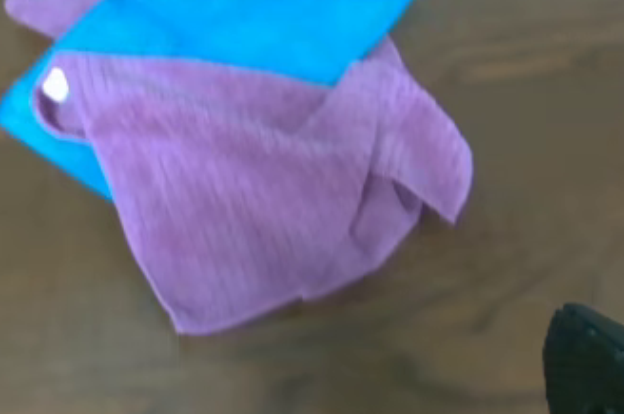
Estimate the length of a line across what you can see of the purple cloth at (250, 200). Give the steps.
Physical size ~ 15.4 cm
Edges: (248, 317), (254, 70)
Apparent size = sqrt((254 - 248)**2 + (317 - 70)**2) = 247 px
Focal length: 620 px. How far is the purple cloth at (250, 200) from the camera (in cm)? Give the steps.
Depth = focal length * physical size / apparent size = 620 * 15.4 / 247 = 38.7 cm
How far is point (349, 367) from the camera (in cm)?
32.6
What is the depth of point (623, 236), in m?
0.384
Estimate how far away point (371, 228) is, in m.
0.359
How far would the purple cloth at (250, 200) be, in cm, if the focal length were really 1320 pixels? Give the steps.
Depth = focal length * physical size / apparent size = 1320 * 15.4 / 247 = 82.3 cm
